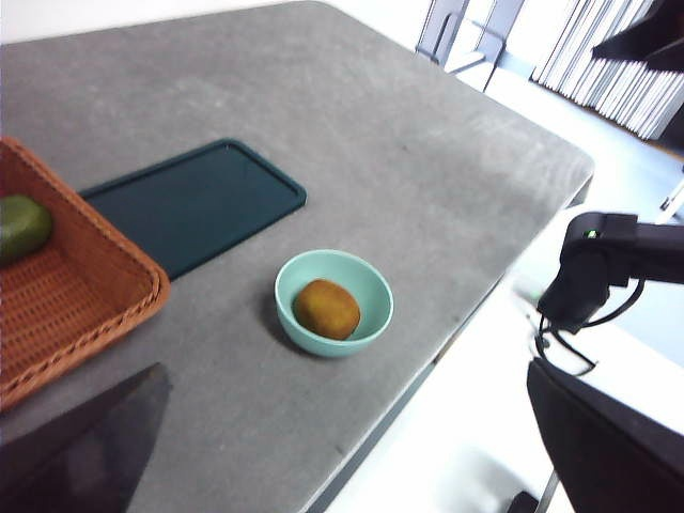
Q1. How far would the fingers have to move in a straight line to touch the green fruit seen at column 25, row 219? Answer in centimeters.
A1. 44.7 centimeters

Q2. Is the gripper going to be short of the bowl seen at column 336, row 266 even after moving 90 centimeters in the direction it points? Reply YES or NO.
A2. NO

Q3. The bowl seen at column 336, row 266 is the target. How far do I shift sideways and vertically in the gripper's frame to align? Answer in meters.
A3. 0.016 meters to the left, 0.124 meters down

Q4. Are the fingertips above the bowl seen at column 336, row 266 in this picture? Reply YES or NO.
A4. NO

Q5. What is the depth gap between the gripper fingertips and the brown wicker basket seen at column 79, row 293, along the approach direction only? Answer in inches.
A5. 12.5 inches

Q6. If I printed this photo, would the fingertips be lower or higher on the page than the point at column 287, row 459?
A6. higher

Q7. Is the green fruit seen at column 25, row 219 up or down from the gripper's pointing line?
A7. down

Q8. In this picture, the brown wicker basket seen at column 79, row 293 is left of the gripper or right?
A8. left

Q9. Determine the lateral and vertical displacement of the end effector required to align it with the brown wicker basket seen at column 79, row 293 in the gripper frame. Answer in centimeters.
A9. 25.7 centimeters to the left, 12.3 centimeters down

